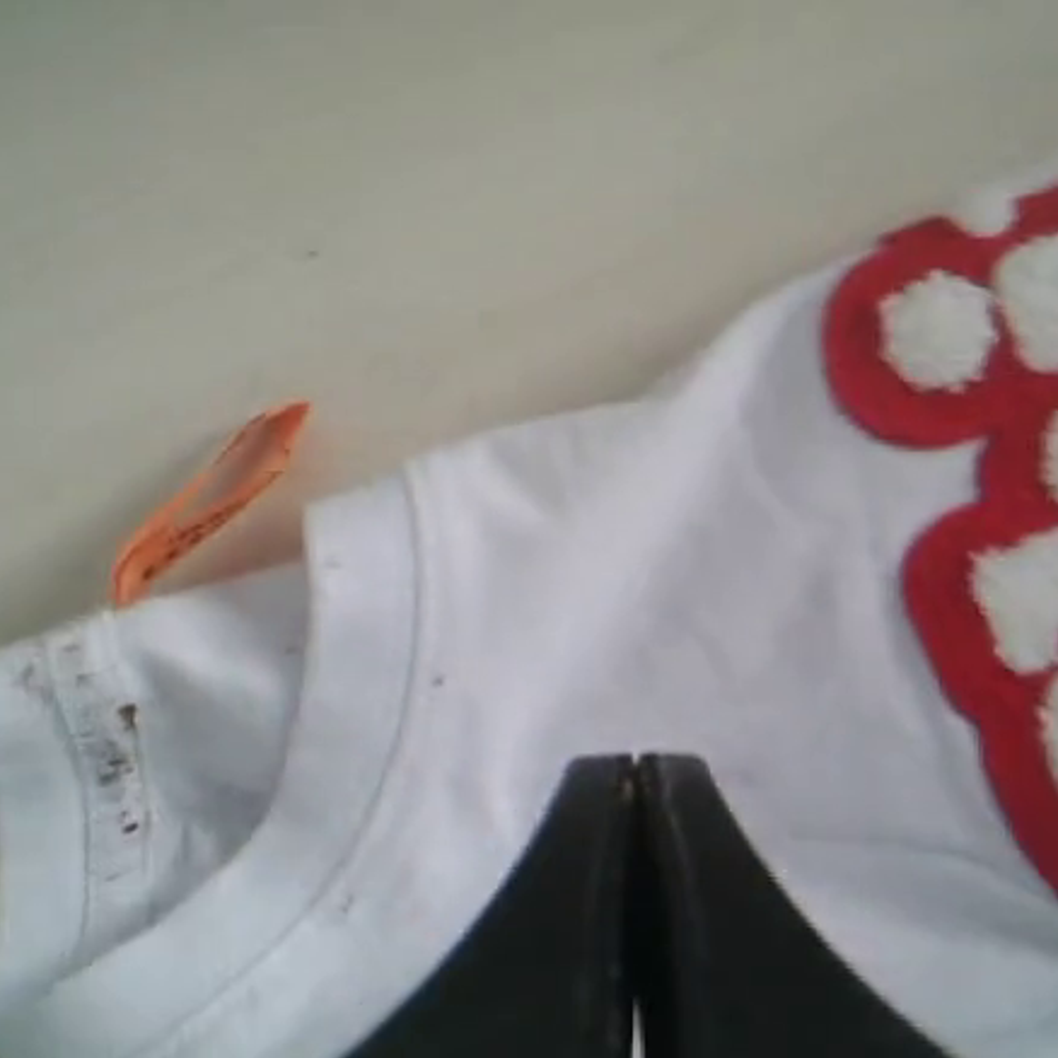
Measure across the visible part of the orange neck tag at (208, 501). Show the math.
Physical span ≈ 5.0 cm
Endpoints: (111, 594), (307, 408)
Apparent span = sqrt((307 - 111)^2 + (594 - 408)^2) = 270 px
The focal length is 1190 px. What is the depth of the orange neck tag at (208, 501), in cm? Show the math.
Distance from the camera = focal length * physical span / apparent span = 1190 * 5.0 / 270 = 22.0 cm
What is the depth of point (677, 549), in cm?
22.6
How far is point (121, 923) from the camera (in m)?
0.21
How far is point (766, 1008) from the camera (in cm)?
7.3
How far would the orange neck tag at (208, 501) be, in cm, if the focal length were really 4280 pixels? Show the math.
Distance from the camera = focal length * physical span / apparent span = 4280 * 5.0 / 270 = 79.3 cm
